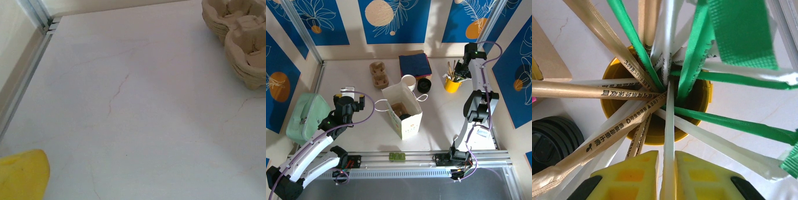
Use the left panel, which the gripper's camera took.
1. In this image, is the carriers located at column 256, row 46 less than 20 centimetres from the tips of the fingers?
nope
